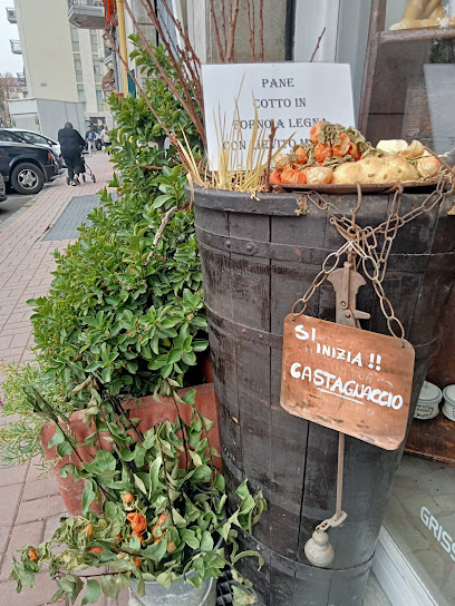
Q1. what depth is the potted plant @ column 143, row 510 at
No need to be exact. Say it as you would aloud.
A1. One hundred twenty-seven centimetres.

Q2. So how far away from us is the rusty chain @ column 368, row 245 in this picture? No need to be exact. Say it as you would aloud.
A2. Ninety-two centimetres.

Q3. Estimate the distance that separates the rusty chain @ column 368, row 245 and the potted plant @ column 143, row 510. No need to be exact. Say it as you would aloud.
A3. Seventy-eight centimetres.

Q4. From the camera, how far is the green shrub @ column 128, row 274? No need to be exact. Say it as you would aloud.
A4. One hundred fifty centimetres.

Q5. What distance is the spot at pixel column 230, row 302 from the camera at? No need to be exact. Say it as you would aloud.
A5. One hundred nine centimetres.

